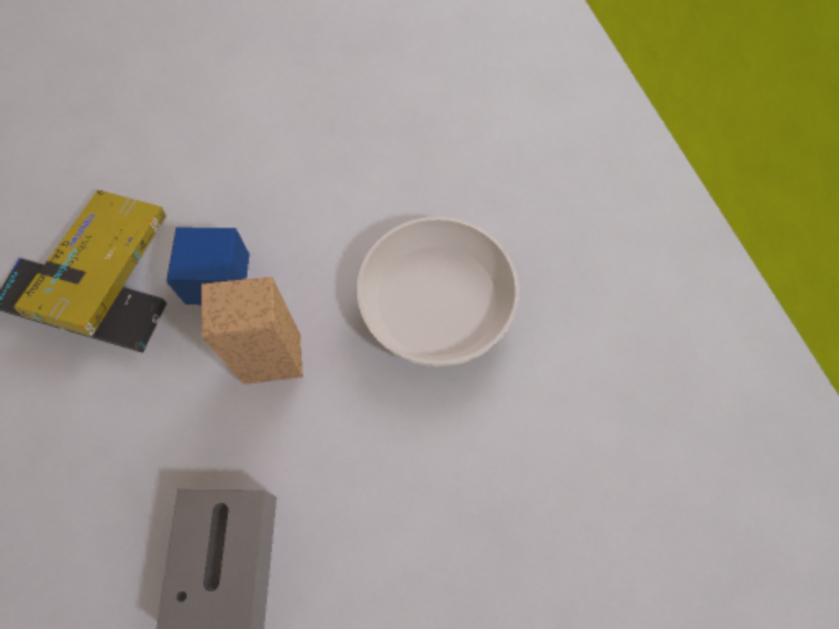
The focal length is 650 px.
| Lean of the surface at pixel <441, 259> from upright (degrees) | 90 |
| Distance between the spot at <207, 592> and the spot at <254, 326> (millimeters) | 125 |
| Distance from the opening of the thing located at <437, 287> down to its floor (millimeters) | 17 |
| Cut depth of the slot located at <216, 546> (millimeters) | 13 |
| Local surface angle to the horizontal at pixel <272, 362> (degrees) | 90 |
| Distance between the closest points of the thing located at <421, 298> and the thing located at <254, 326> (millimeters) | 37 |
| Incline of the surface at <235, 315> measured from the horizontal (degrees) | 0 |
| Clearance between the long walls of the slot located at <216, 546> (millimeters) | 8 |
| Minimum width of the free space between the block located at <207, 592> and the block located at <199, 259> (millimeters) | 109 |
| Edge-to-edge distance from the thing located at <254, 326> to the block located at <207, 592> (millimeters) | 61 |
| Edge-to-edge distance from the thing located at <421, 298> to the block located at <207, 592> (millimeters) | 95 |
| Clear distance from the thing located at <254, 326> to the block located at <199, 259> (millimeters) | 22 |
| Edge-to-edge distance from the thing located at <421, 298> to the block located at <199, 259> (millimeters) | 69 |
